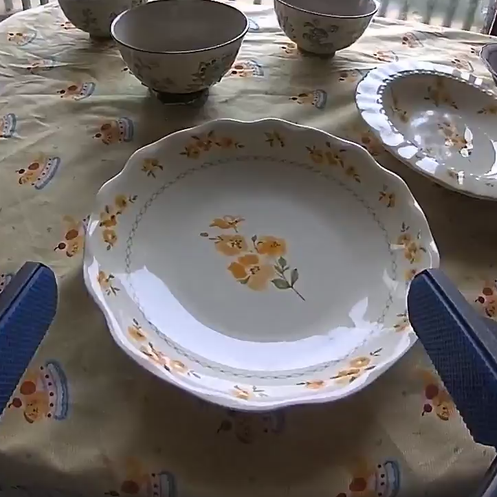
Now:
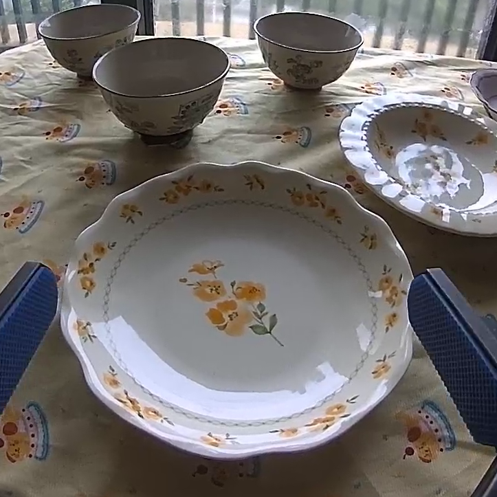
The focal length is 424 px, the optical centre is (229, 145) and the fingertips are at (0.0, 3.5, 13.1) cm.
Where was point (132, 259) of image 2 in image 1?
[154, 212]
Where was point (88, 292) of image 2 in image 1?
[110, 245]
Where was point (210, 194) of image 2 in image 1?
[231, 150]
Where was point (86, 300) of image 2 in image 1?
[109, 253]
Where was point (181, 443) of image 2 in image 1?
[208, 395]
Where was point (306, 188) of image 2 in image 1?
[326, 146]
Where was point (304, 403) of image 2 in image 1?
[329, 354]
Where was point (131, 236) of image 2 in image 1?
[152, 190]
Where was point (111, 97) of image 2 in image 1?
[130, 54]
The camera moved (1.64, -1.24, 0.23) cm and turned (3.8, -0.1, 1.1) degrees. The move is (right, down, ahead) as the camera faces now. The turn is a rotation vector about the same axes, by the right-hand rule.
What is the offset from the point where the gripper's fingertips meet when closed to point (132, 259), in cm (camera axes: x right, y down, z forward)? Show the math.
Match in image 1: (154, 212)
Lens distortion: too large to triangulate
Depth by eye ≈ 27.7 cm
Right of the camera ≈ -6.6 cm
Down from the camera ≈ 7.8 cm
From the fingertips = (right, down, depth) - fingertips = (-6.6, 7.8, 27.7) - (0.0, 3.5, 13.1) = (-6.6, 4.3, 14.6) cm
Would closing now pinch that exact spot? no
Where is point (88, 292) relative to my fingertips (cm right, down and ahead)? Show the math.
Match in image 1: (110, 245)
Lens distortion: too large to triangulate
Depth by eye ≈ 24.0 cm
Right of the camera ≈ -8.7 cm
Down from the camera ≈ 9.1 cm
From the fingertips = (right, down, depth) - fingertips = (-8.7, 9.1, 24.0) - (0.0, 3.5, 13.1) = (-8.7, 5.6, 10.9) cm
Would closing now pinch that exact spot? no
